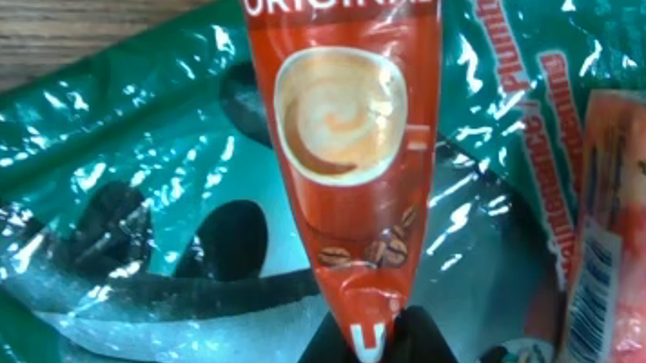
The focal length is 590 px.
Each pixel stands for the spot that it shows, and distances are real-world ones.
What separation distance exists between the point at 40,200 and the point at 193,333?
0.037 meters

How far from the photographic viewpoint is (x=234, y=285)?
11.5 centimetres

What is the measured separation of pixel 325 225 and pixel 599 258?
6.2cm

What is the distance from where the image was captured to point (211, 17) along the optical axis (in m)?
0.107

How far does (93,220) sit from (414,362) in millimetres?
64

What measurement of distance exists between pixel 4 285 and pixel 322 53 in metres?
0.074

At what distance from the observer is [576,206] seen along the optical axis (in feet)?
0.392

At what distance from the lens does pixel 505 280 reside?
124 mm

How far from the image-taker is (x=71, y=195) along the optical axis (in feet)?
0.356

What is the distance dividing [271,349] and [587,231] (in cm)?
6.7

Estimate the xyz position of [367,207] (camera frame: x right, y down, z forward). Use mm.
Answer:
(6, 3, 79)

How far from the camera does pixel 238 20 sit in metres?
0.107

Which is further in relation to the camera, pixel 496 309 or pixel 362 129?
pixel 496 309

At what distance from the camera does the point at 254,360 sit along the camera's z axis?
12.0cm

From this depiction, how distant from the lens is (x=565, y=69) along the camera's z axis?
0.113 meters

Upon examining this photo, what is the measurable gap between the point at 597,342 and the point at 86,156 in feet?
0.333

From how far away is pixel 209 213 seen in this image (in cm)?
11.2

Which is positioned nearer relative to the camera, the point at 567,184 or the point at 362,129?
the point at 362,129

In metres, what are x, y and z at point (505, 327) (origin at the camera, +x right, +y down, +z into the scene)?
(0.040, 0.032, 0.128)

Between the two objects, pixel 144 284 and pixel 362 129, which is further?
pixel 144 284

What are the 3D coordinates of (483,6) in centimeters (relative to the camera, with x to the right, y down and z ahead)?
(3.1, -3.4, 10.9)
